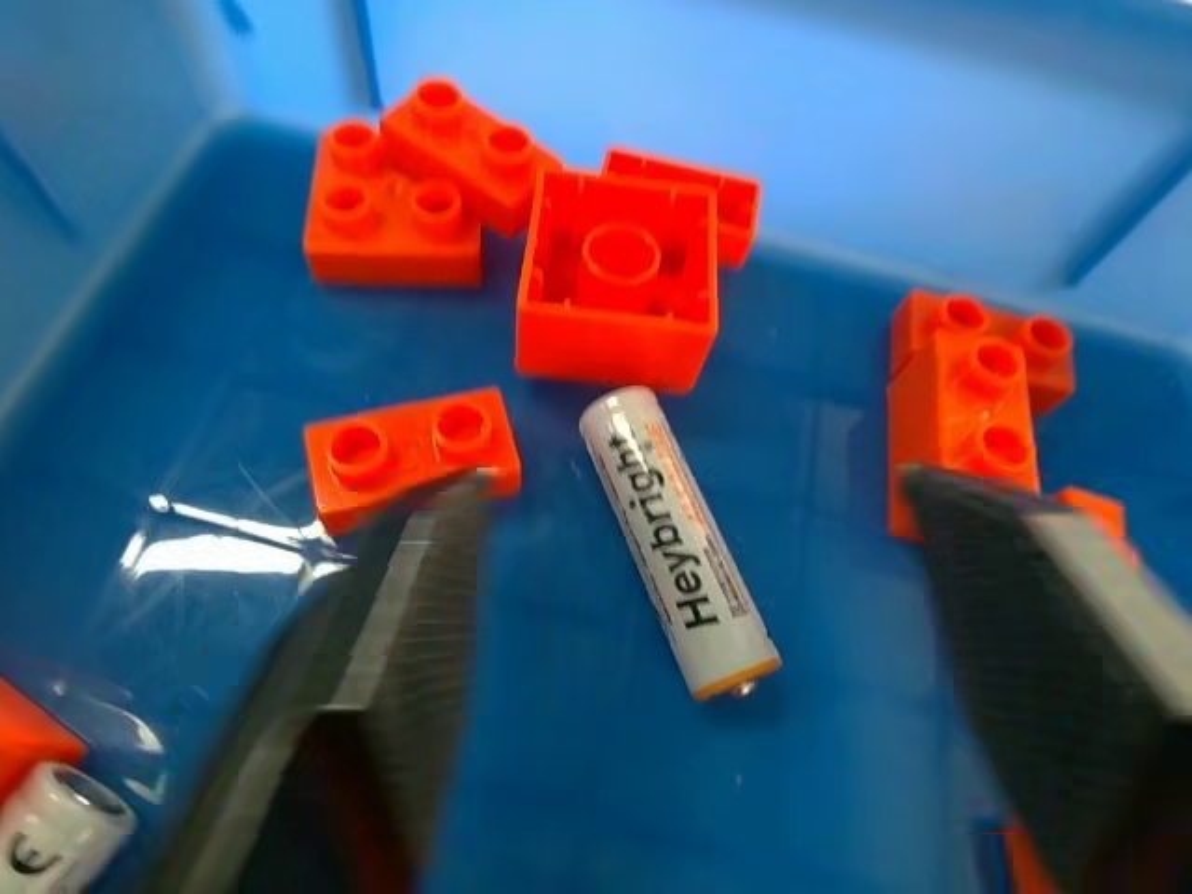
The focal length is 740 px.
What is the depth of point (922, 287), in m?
0.163
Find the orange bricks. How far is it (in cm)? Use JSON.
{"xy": [619, 276], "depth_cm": 13.8}
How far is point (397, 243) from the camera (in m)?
0.141
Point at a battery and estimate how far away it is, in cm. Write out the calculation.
Position in the image: (678, 542)
Opposite edges: (606, 395), (740, 686)
Apparent size = √((740 − 606)² + (686 − 395)²) = 320 px
Real size ≈ 5.5 cm
Depth = focal length × real size / apparent size = 740 × 5.5 / 320 = 12.7 cm
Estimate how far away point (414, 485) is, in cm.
12.2
